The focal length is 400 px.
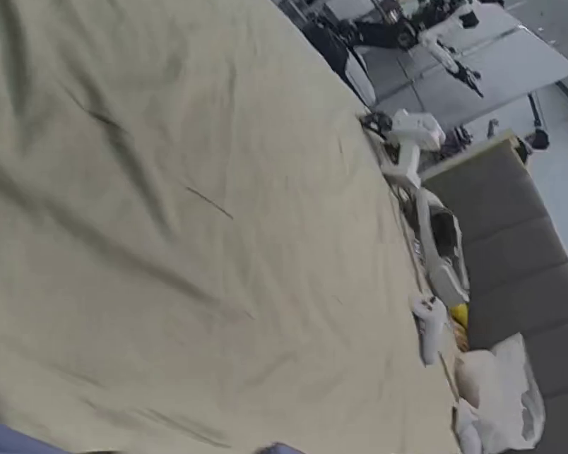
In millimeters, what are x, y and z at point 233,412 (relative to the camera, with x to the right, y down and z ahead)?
(-32, 119, 236)

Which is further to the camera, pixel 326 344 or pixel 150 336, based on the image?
pixel 326 344

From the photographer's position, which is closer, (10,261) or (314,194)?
(10,261)

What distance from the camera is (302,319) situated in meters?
0.353

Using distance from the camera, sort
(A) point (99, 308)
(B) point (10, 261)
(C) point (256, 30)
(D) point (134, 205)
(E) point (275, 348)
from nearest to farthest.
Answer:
(B) point (10, 261) < (A) point (99, 308) < (D) point (134, 205) < (E) point (275, 348) < (C) point (256, 30)

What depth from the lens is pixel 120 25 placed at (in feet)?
1.047

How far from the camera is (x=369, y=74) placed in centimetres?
407.1

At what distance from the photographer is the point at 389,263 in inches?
26.17

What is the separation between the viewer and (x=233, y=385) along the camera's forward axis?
0.814ft

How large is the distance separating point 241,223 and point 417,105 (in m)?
3.328

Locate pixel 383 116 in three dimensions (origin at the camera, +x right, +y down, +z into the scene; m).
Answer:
(0.255, -0.290, 1.000)

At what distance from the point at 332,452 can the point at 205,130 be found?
30.8 cm

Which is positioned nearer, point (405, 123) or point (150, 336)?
point (150, 336)

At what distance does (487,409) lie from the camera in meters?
0.710

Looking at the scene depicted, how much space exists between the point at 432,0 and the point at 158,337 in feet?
9.579

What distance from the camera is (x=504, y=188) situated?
1.117 metres

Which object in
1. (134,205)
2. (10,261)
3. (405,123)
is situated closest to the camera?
(10,261)

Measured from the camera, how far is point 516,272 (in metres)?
0.965

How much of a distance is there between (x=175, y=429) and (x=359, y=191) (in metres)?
0.565

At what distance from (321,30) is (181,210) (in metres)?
2.614

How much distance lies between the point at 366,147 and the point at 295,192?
1.666 feet

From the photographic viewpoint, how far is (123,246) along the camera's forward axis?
0.735 feet

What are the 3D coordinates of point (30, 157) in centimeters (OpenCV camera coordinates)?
(-13.8, -4.3, 19.2)
